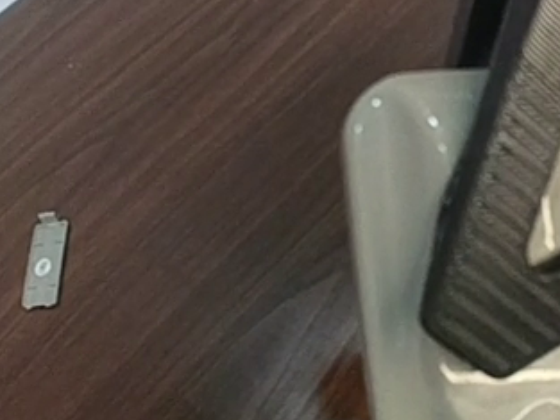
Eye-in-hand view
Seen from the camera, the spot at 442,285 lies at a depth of 71 mm.
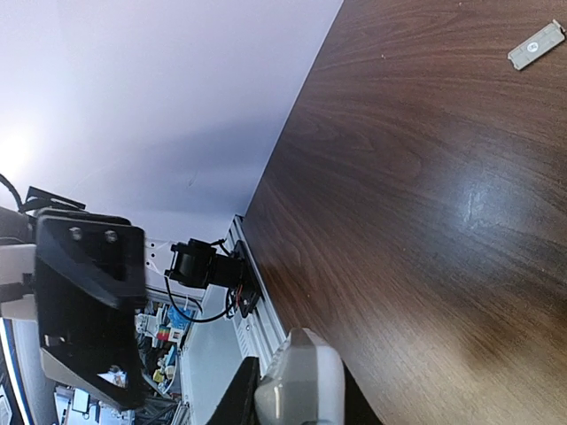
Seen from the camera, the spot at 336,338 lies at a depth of 305 mm.
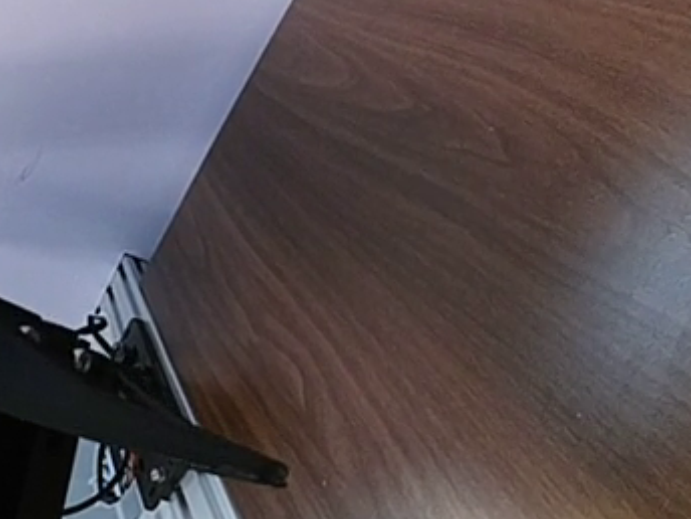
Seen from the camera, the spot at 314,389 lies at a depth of 405 mm.
